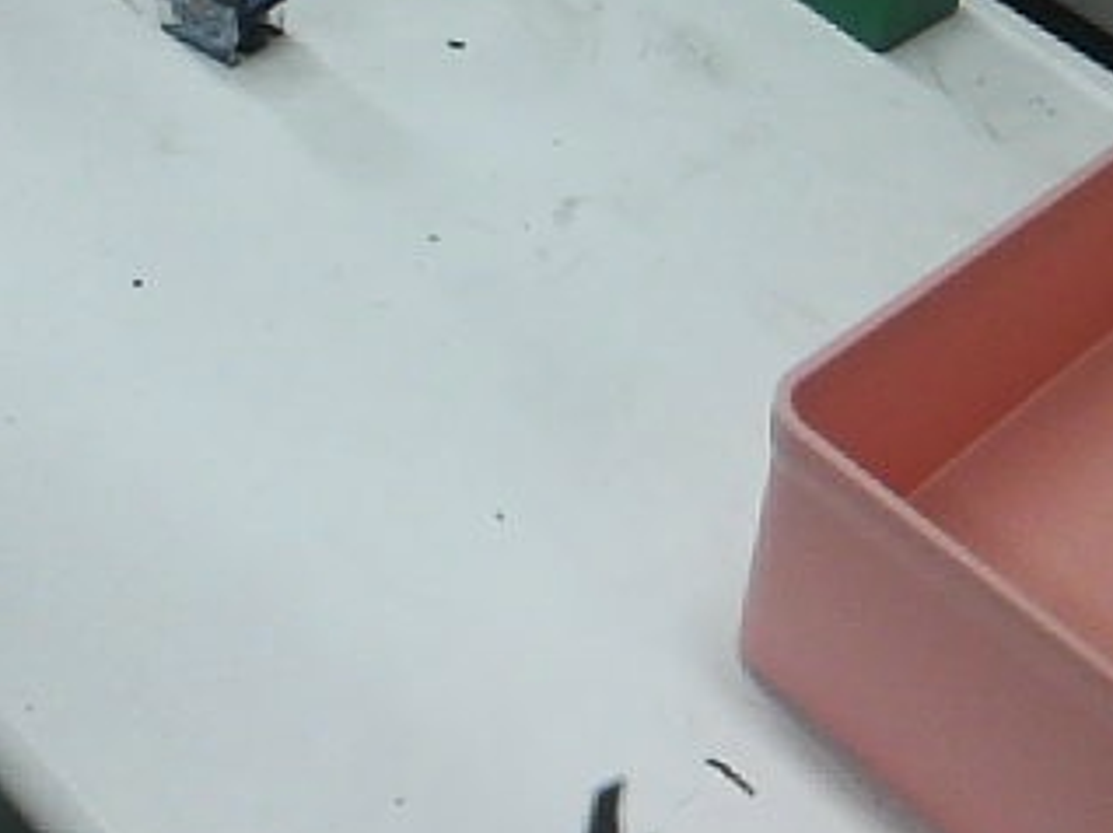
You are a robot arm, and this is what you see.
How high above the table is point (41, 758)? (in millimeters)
0 millimetres
